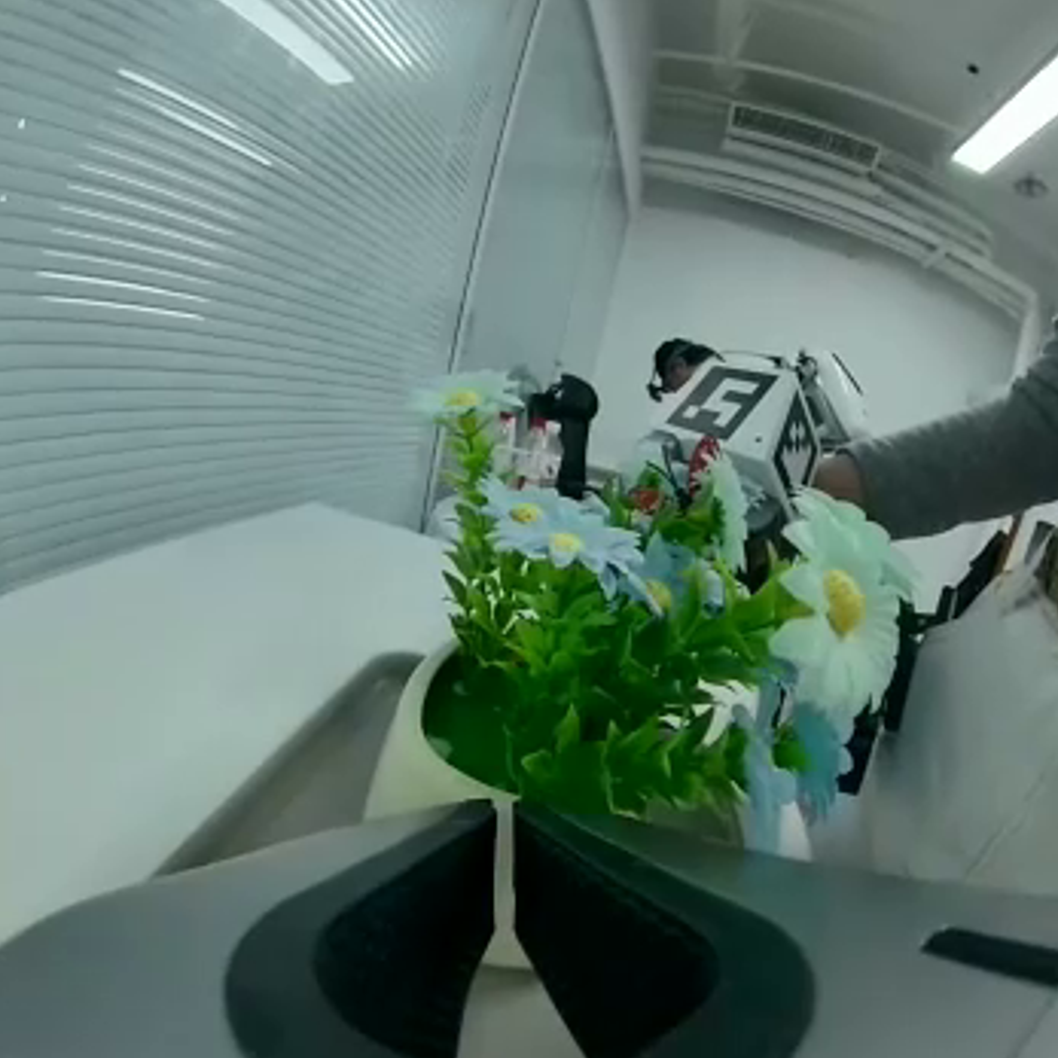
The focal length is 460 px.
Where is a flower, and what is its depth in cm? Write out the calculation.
Location: (489, 394)
Endpoints: (412, 400), (512, 388)
Apparent size = √((512 − 412)² + (400 − 388)²) = 101 px
Physical size ≈ 3.3 cm
Distance from the camera = focal length × physical size ÷ apparent size = 460 × 3.3 ÷ 101 = 15.0 cm
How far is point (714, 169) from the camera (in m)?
2.172
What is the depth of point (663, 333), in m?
2.763
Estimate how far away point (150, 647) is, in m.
0.268
